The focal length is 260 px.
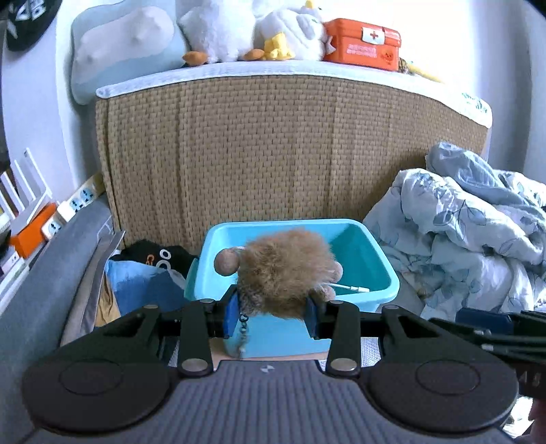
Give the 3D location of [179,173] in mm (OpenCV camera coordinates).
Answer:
(-191, -117, 508)

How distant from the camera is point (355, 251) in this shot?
0.404 m

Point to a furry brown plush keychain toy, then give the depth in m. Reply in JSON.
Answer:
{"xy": [285, 269], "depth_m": 0.131}

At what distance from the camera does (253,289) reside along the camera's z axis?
0.422 ft

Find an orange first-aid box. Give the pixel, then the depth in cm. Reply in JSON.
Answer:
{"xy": [363, 41], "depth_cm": 45.3}

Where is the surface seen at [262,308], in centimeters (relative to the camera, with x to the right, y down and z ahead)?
(-0.4, 4.2, 13.0)

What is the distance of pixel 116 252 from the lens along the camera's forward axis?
470 millimetres

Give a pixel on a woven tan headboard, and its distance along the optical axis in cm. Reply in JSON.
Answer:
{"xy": [273, 153], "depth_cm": 52.4}

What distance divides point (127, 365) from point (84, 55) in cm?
65.7

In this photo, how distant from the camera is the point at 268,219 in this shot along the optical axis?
57.9cm

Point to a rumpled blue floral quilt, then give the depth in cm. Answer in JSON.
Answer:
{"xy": [470, 232], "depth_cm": 32.0}

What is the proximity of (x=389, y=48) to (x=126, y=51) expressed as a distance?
2.048ft

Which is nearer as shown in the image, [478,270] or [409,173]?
[478,270]

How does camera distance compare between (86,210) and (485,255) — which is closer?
(485,255)

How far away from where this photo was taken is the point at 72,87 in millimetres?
410

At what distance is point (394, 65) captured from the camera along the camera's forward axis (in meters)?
0.496

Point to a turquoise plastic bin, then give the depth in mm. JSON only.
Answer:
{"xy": [361, 246], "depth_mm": 388}

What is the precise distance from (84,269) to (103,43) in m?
0.491

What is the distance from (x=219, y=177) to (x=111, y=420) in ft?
1.707

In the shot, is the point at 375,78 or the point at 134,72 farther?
the point at 375,78

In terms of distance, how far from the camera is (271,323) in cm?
29.8

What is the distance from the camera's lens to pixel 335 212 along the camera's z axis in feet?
1.922
